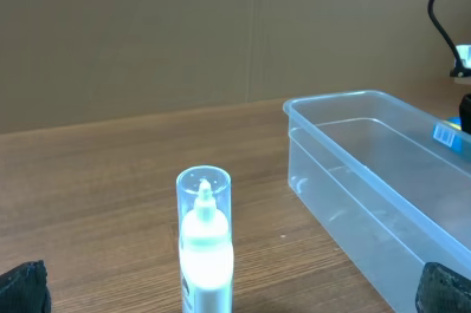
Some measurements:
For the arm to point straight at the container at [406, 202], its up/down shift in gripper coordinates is 72 mm down.
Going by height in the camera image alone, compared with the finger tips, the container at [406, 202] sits higher.
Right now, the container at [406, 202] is 194 mm from the gripper tips.
